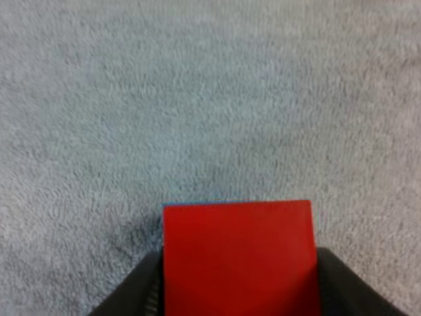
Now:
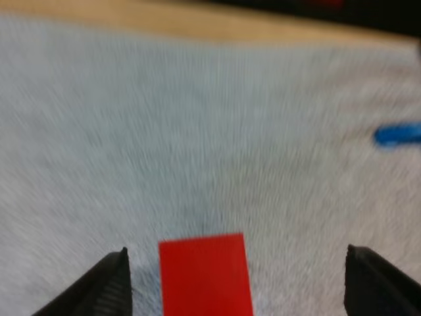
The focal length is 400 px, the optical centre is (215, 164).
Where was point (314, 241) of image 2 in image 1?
[358, 198]
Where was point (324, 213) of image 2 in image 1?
[373, 163]
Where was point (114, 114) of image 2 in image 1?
[98, 17]
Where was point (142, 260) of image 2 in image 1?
[132, 212]
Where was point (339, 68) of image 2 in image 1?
out of view
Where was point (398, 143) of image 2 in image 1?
out of view
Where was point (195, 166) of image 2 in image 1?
[205, 93]
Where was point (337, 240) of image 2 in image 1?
[388, 198]
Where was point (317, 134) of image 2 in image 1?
[369, 58]
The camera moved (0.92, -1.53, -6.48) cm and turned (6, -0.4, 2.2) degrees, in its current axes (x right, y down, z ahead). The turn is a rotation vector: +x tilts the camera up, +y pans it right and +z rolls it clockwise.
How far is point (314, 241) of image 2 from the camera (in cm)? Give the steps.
In image 1: (358, 198)
Lens distortion: small
Without the rotation = (358, 198) rotated by (-6, 0.4, -2.2) degrees = (365, 235)
Shift in x = 365 - 314 = 51 px
Pixels from centre = 365 - 215 = 150 px
Depth = (focal length * move right - pixels from centre * move ahead) / shift = (400 * 0.92 - 150 * (-6.48)) / 51 = (368 - (-972)) / 51 = 1340 / 51 = 26.3 cm
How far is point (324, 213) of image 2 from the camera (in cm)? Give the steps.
In image 1: (373, 163)
Lens distortion: small
Without the rotation = (373, 163) rotated by (-6, 0.4, -2.2) degrees = (378, 199)
Shift in x = 378 - 324 = 54 px
Pixels from centre = 378 - 215 = 163 px
Depth = (focal length * move right - pixels from centre * move ahead) / shift = (400 * 0.92 - 163 * (-6.48)) / 54 = (368 - (-1056.24)) / 54 = 1424.24 / 54 = 26.4 cm
